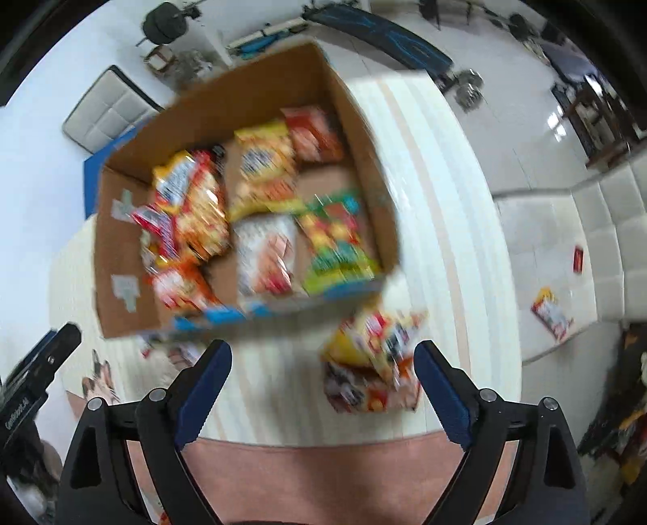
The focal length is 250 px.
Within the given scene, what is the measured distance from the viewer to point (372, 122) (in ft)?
0.852

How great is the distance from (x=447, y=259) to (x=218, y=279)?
25.7 cm

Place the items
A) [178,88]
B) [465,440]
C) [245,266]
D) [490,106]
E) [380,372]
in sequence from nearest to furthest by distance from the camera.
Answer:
[465,440]
[380,372]
[245,266]
[490,106]
[178,88]

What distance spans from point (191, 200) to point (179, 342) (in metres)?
0.191

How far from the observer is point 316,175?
0.264 metres

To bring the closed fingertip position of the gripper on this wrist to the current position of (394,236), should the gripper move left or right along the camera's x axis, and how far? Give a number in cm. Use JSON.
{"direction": "right", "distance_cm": 4.2}

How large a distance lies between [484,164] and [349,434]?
3.708ft

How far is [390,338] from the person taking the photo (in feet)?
0.689

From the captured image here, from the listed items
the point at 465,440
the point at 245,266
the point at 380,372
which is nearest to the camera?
the point at 465,440

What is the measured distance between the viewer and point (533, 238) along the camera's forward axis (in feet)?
1.449

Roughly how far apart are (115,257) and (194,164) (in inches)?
6.39

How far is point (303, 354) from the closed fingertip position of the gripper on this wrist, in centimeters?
14.1

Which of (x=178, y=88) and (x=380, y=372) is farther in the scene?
(x=178, y=88)

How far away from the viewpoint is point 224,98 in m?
0.217

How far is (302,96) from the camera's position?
0.804 ft

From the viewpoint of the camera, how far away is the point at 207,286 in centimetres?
27.6

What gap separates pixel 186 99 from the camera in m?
0.198

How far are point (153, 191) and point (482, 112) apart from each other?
1360mm

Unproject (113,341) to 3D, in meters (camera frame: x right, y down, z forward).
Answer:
(-0.399, 0.132, 0.336)

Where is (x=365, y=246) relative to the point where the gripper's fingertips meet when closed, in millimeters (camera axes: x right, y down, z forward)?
(39, -61, 101)

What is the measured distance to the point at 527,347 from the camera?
16.32 inches

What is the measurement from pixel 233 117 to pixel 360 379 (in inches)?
12.78

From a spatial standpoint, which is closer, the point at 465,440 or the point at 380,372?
the point at 465,440

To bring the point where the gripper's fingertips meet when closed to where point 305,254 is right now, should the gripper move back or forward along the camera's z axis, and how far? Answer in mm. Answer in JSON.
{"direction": "forward", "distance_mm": 124}

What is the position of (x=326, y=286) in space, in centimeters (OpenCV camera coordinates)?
(0.3, 1.4, 23.3)

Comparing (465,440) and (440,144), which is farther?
(440,144)

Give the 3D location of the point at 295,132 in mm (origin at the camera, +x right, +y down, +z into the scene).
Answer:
(-31, -157, 249)
